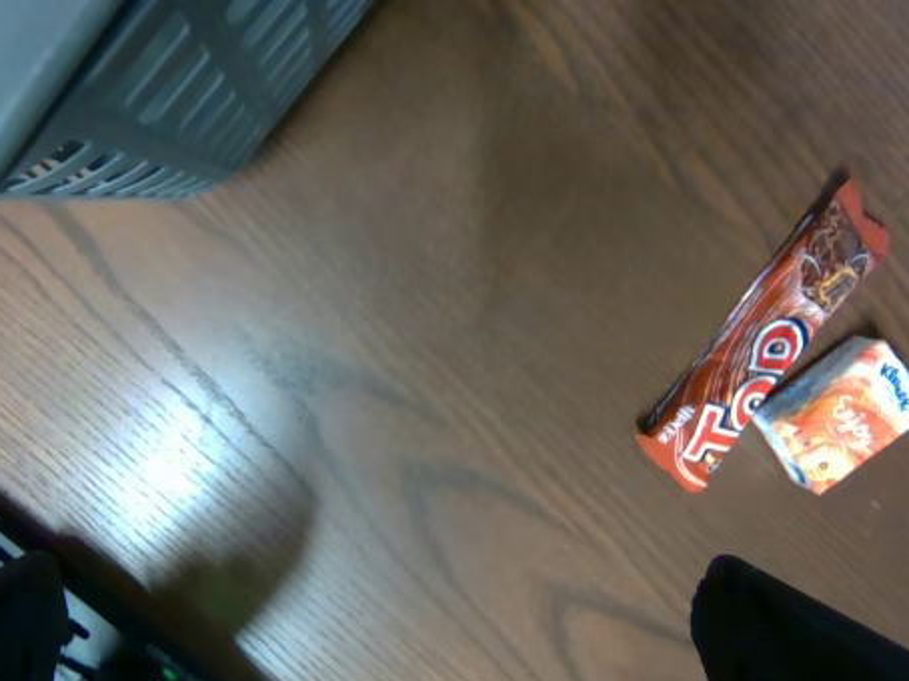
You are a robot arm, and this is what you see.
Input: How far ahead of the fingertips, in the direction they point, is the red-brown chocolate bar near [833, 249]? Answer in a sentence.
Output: Projected onto the approach axis, the distance from the fingertips to the red-brown chocolate bar near [833, 249] comes to 10.1in.
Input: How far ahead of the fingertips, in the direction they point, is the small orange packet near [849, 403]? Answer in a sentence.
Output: Projected onto the approach axis, the distance from the fingertips to the small orange packet near [849, 403] comes to 8.6in.
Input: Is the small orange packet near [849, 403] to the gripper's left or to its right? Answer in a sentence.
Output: The small orange packet near [849, 403] lies to the gripper's right.
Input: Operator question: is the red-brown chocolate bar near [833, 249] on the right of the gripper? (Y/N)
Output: Y
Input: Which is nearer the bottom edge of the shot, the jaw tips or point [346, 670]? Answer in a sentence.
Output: Point [346, 670] is closer to the bottom edge than the jaw tips.
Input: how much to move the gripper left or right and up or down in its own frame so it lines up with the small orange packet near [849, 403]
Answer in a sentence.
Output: In the gripper's frame, pointing the fingers straight at the small orange packet near [849, 403] calls for a shift of 9.6in right and 3.7in down.
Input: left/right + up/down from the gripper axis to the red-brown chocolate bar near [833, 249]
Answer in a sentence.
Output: To line the gripper up with the red-brown chocolate bar near [833, 249] in its own frame, it should move 9.4in right and 0.9in down.
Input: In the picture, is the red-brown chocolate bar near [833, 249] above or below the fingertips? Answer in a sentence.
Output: In the picture, the red-brown chocolate bar near [833, 249] is above the fingertips.
